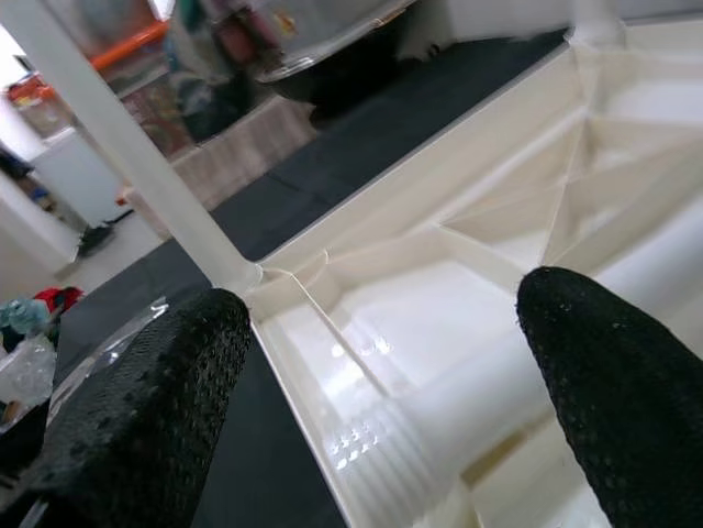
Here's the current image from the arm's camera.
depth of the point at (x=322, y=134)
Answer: ~0.746 meters
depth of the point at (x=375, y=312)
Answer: ~0.346 meters
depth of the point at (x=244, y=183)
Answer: ~1.114 meters
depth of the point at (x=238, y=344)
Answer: ~0.097 meters
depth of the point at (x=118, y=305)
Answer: ~0.621 meters
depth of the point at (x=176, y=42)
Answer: ~0.970 meters
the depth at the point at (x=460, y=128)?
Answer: ~0.432 meters
